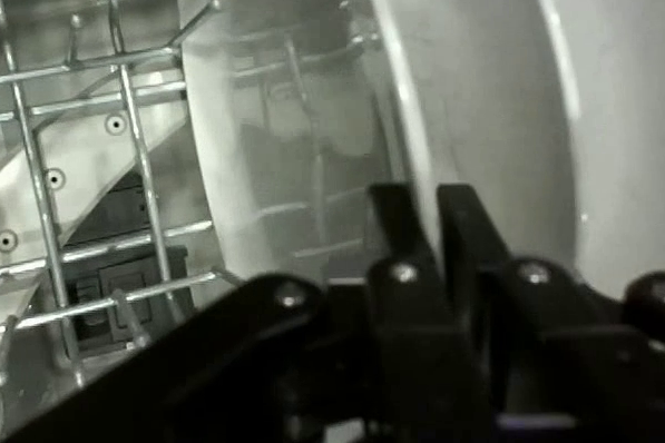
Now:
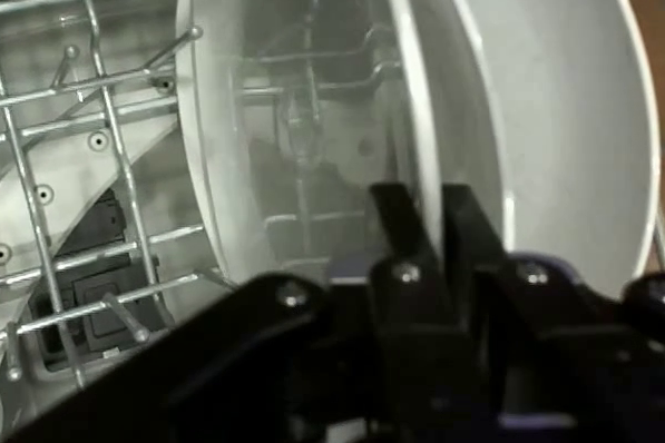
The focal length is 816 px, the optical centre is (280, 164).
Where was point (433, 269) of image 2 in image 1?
on the gripper
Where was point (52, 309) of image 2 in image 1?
[58, 304]
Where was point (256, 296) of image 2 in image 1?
on the gripper
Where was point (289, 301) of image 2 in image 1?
on the gripper
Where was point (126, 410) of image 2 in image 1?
on the gripper
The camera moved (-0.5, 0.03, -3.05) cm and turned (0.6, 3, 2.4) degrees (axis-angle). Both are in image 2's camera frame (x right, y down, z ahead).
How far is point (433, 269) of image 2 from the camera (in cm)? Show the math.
Match in image 1: it moves with the camera, so can't triangulate
Depth by eye ≈ 13.1 cm
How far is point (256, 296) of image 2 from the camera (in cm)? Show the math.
Match in image 1: it moves with the camera, so can't triangulate
Depth by eye ≈ 12.0 cm
